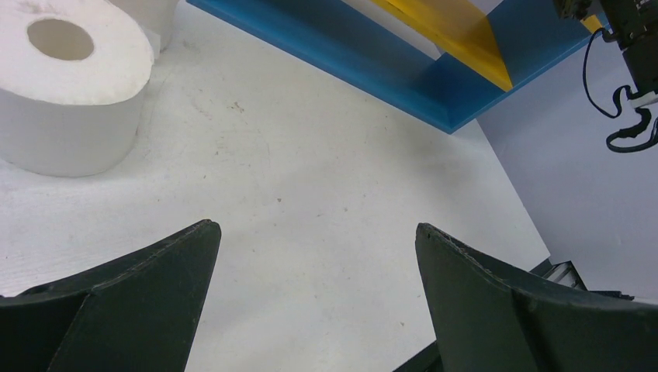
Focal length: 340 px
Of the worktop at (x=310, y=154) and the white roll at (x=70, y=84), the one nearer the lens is the white roll.
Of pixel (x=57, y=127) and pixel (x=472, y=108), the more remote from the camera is pixel (x=472, y=108).
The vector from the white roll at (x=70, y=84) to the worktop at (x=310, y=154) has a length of 27.2 centimetres.
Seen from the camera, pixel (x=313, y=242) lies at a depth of 38.8 centimetres.
